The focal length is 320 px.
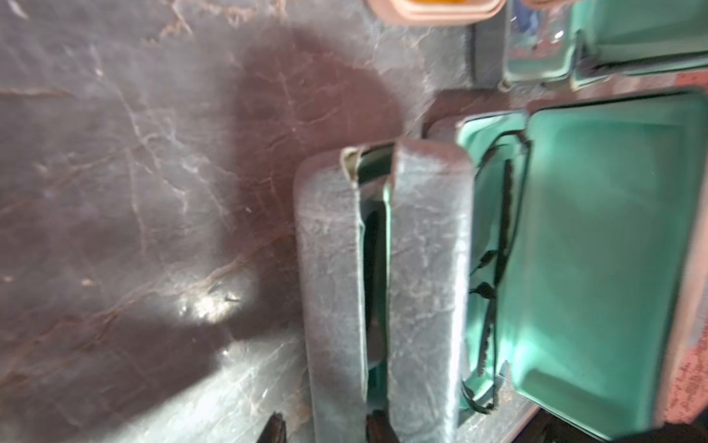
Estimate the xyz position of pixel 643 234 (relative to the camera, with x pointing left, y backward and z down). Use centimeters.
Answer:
(-12.9, -15.6, 0.6)

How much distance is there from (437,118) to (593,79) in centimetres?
10.8

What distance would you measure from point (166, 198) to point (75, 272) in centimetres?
2.8

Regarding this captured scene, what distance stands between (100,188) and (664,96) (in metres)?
0.202

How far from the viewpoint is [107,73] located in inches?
3.01

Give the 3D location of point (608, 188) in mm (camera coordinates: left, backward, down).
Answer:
(-119, -165, -14)

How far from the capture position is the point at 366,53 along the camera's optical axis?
0.126 metres

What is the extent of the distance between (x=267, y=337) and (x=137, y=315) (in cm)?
4.4

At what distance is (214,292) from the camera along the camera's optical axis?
101 mm

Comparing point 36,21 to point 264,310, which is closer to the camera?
point 36,21

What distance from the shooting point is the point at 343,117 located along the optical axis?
12.4 cm

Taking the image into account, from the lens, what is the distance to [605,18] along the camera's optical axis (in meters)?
0.186

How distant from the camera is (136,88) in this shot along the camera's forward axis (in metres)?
0.081

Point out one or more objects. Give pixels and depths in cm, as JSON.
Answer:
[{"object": "open teal-lined case", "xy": [595, 258], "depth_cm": 17.3}]

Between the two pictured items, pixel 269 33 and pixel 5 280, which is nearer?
pixel 5 280

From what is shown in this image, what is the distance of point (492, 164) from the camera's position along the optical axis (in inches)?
6.66

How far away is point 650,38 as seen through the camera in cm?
17.4
